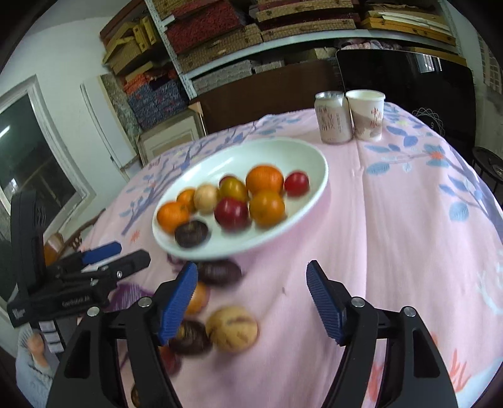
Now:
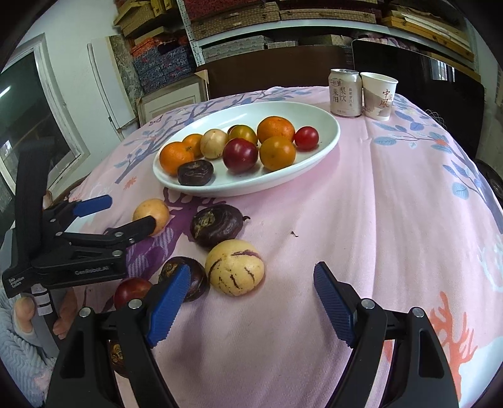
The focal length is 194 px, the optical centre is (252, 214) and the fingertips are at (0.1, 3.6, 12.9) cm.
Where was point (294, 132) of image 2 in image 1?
[282, 180]
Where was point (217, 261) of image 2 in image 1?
[213, 328]
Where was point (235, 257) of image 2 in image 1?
[229, 325]
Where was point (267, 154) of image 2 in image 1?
[256, 212]
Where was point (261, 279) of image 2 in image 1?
[255, 339]
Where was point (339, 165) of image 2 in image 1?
[330, 207]
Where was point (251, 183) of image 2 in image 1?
[243, 246]
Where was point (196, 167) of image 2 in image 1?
[190, 229]
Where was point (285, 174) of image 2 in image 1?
[276, 230]
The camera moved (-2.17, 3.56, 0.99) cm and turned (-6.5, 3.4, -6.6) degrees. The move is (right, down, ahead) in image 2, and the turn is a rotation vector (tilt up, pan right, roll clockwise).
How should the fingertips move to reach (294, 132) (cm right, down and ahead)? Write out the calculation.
Match in image 1: (282, 180)
Lens distortion: too large to triangulate
Depth by eye ≈ 21.7 cm
Right of the camera ≈ 5.1 cm
Down from the camera ≈ -9.9 cm
Offset = (right, down, depth) - fingertips = (5.1, -9.9, 21.7) - (0.1, 3.6, 12.9) = (5.0, -13.5, 8.8) cm
Would the fingertips close on that exact spot? no
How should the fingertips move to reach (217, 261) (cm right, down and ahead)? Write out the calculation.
Match in image 1: (213, 328)
Lens distortion: too large to triangulate
Depth by eye ≈ 12.1 cm
Right of the camera ≈ -2.3 cm
Down from the camera ≈ 3.1 cm
Offset = (right, down, depth) - fingertips = (-2.3, 3.1, 12.1) - (0.1, 3.6, 12.9) = (-2.4, -0.5, -0.8) cm
Would the fingertips close on that exact spot? maybe
